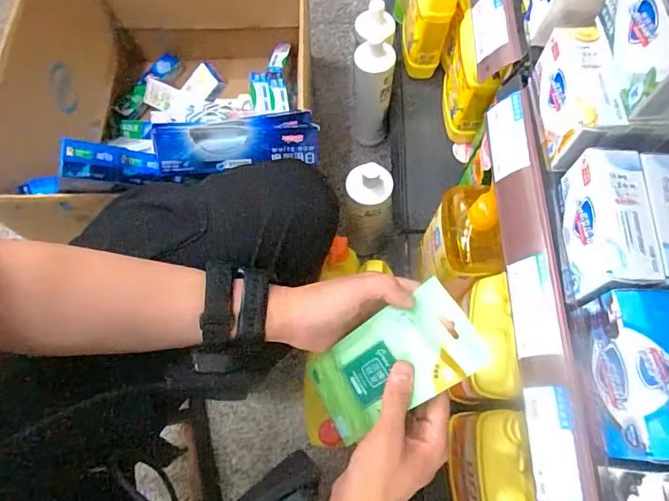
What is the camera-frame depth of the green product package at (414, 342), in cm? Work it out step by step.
Opposite edges: (319, 402), (465, 313)
Physical size across the line of sight ~ 14.8 cm
Size in the image = sqrt((465 - 319)**2 + (402 - 313)**2) = 171 px
Focal length ~ 460 px
Depth = focal length * physical size / size in the image = 460 * 14.8 / 171 = 39.8 cm
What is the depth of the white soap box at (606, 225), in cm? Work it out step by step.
Opposite edges: (588, 148), (588, 297)
Physical size across the line of sight ~ 10.8 cm
Size in the image = 297 - 148 = 149 px
Depth = focal length * physical size / size in the image = 460 * 10.8 / 149 = 33.3 cm
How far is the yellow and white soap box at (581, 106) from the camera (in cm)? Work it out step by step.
Opposite edges: (557, 28), (584, 147)
Physical size across the line of sight ~ 10.1 cm
Size in the image = sqrt((584 - 557)**2 + (147 - 28)**2) = 122 px
Depth = focal length * physical size / size in the image = 460 * 10.1 / 122 = 38.1 cm
